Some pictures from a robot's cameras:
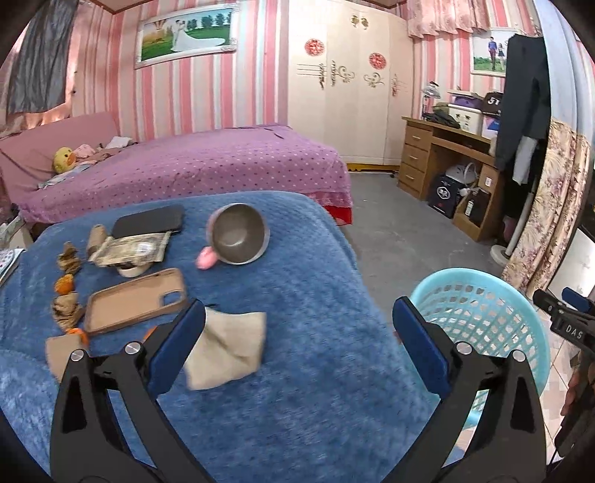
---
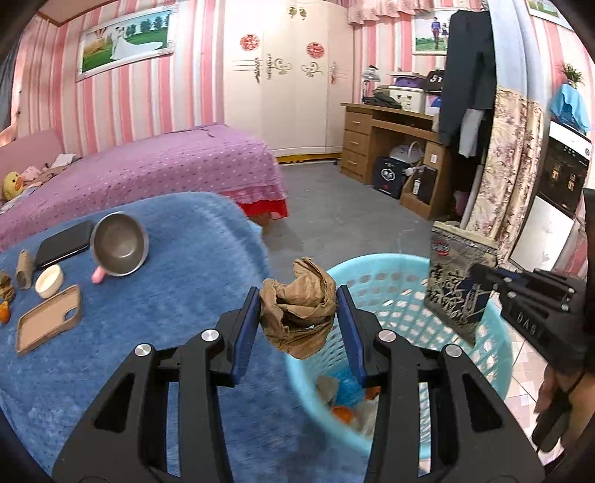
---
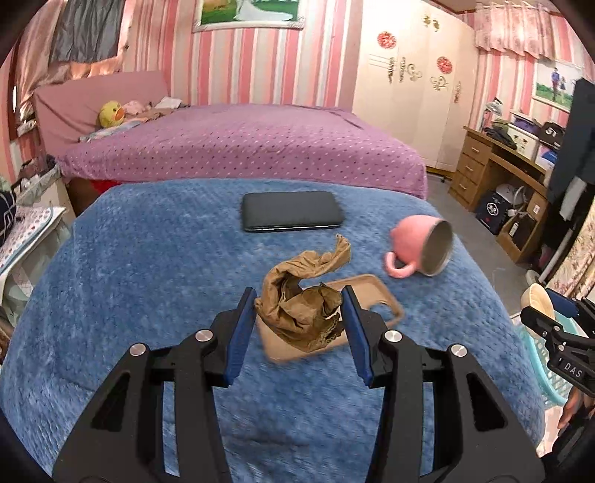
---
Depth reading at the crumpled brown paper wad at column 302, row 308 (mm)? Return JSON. {"answer_mm": 102}
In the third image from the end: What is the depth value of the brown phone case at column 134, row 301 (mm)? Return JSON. {"answer_mm": 229}
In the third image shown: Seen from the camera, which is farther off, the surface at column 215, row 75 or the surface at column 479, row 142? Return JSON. {"answer": "surface at column 215, row 75"}
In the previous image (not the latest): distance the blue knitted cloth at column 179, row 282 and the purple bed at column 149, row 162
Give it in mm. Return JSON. {"answer_mm": 889}
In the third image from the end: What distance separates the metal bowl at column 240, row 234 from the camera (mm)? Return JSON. {"answer_mm": 339}
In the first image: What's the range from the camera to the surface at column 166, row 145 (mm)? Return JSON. {"answer_mm": 1535}
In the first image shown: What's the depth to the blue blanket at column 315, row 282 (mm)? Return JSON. {"answer_mm": 273}
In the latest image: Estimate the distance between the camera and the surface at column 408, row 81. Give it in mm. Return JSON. {"answer_mm": 1798}
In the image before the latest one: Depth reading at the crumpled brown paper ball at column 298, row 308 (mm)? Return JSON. {"answer_mm": 101}
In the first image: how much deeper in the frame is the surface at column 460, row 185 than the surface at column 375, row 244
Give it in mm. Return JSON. {"answer_mm": 238}
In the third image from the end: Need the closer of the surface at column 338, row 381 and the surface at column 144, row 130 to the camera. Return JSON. {"answer": "surface at column 338, row 381"}
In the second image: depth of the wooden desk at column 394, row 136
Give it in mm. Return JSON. {"answer_mm": 1828}
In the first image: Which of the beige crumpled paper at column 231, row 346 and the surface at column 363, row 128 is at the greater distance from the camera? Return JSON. {"answer": "surface at column 363, row 128"}
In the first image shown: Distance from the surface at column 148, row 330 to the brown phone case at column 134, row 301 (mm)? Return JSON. {"answer_mm": 55}
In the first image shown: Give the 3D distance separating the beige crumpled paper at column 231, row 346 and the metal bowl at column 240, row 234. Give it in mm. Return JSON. {"answer_mm": 190}
